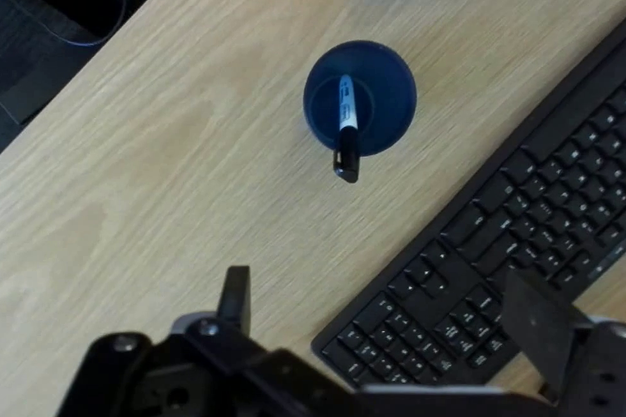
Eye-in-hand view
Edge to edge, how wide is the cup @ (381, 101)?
Somewhere near 0.075 metres.
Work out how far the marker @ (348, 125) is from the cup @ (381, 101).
They're about 0.030 metres apart.
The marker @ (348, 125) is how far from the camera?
I'd say 0.304 metres.
